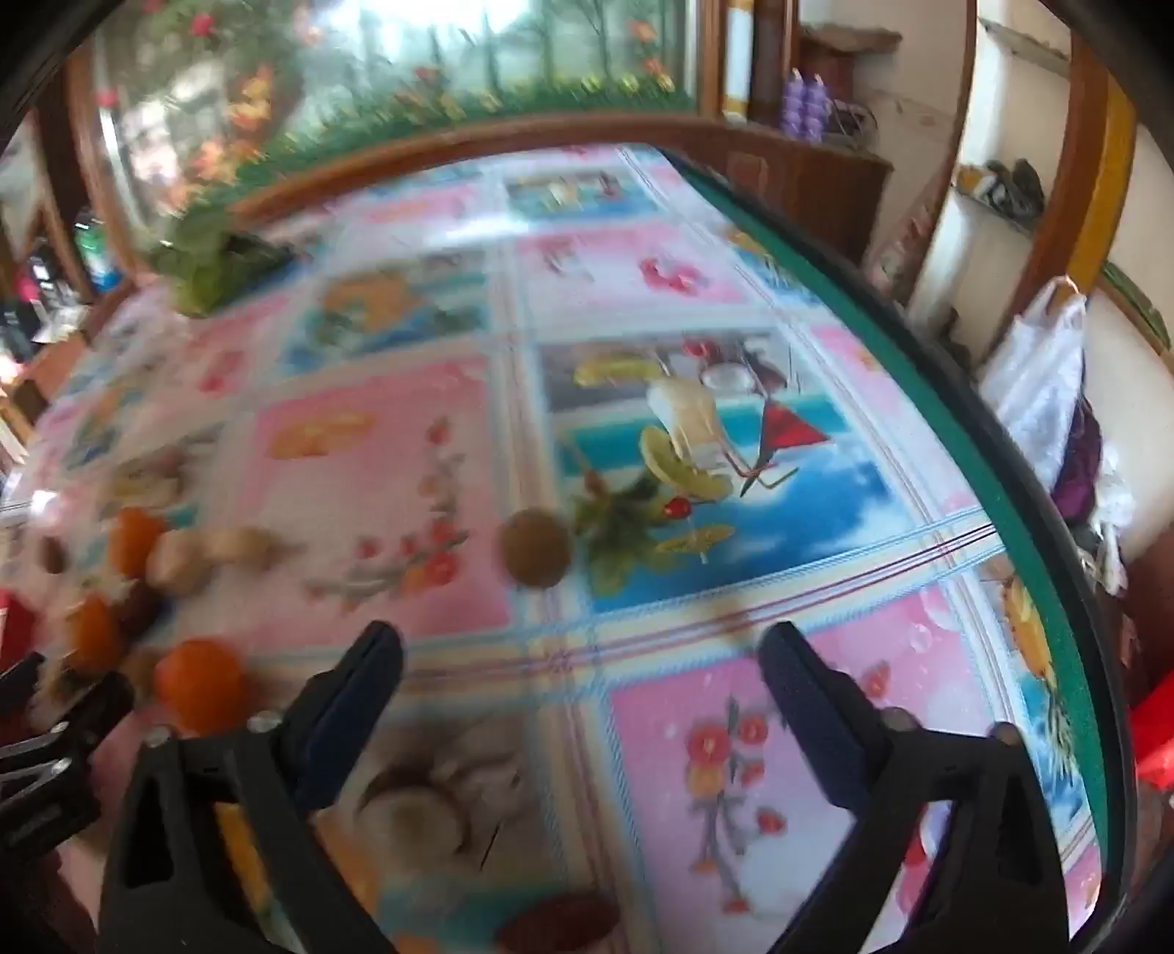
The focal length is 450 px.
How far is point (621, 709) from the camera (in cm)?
10.9
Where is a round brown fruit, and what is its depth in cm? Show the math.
Pixel: (536, 548)
Edge pixels: (507, 520), (563, 576)
Size in pixels = sqrt((563 - 507)^2 + (576 - 520)^2) = 79 px
Actual size ≈ 2.4 cm
Distance from the camera = focal length * actual size / size in pixels = 450 * 2.4 / 79 = 13.7 cm
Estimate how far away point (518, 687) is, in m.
0.113
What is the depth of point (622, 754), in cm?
10.2
